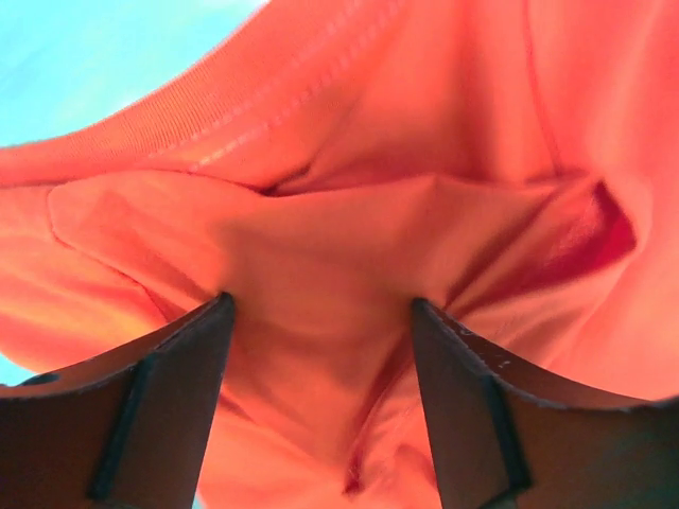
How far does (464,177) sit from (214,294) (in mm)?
91

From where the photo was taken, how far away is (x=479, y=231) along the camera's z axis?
132 millimetres

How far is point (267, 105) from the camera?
116 millimetres

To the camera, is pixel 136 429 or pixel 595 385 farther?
pixel 595 385

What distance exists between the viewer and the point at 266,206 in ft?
0.415

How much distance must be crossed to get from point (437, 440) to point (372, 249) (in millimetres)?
59

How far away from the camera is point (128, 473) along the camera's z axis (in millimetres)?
79

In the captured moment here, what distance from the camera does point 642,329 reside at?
5.93 inches

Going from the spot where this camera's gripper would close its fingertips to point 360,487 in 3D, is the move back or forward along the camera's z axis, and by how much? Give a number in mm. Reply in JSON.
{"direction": "forward", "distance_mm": 19}

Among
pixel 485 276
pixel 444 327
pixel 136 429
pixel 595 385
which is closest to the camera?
pixel 136 429

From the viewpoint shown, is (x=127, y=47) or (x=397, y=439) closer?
(x=127, y=47)

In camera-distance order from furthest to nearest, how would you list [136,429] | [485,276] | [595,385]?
[595,385] > [485,276] > [136,429]

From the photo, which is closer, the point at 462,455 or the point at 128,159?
the point at 462,455

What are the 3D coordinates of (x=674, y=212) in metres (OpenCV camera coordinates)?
(0.107, -0.014, 0.131)

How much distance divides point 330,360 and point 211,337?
0.151 ft

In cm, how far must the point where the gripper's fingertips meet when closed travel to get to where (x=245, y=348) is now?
3.2

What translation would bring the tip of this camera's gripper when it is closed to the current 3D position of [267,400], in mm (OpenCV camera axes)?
(-21, 36, 7)

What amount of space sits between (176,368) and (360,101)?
87 mm

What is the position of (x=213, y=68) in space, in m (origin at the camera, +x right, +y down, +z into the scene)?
(-0.034, -0.052, 0.113)

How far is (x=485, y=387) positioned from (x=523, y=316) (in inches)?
2.87

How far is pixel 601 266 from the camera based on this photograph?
133 millimetres

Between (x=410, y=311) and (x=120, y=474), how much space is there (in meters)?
0.098

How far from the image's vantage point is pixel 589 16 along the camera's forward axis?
109 millimetres

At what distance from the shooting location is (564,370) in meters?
0.157

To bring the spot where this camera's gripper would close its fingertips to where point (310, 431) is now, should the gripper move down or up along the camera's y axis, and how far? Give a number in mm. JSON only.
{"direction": "down", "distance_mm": 50}

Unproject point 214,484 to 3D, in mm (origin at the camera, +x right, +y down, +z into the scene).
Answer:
(-52, 96, 174)

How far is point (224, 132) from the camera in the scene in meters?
0.118
